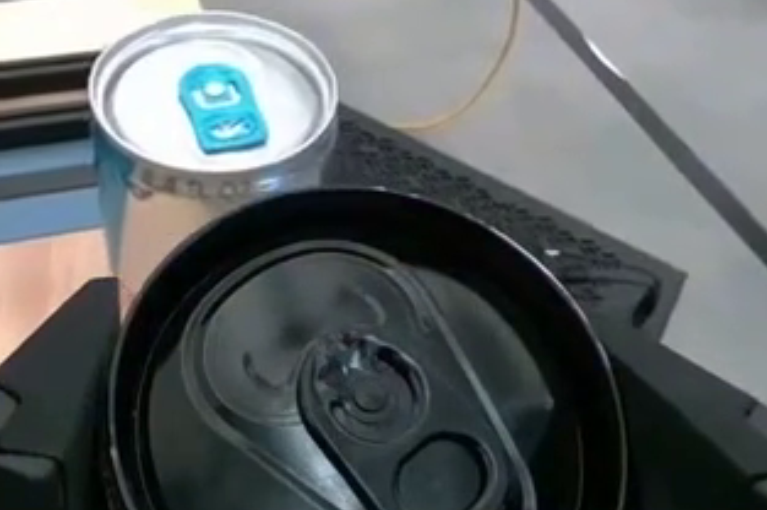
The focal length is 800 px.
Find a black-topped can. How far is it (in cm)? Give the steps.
Pixel: (368, 452)
Endpoints: (109, 416), (621, 416)
Apparent size = 621 − 109 = 512 px
Actual size ≈ 5.2 cm
Depth = focal length × actual size ÷ apparent size = 800 × 5.2 ÷ 512 = 8.1 cm
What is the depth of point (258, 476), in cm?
7.8
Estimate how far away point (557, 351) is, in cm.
9.2
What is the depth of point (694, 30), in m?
2.281
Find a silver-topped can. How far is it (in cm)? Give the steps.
Pixel: (211, 89)
Endpoints: (99, 184), (317, 52)
Apparent size = √((317 − 99)² + (184 − 52)²) = 255 px
Actual size ≈ 5.4 cm
Depth = focal length × actual size ÷ apparent size = 800 × 5.4 ÷ 255 = 16.9 cm
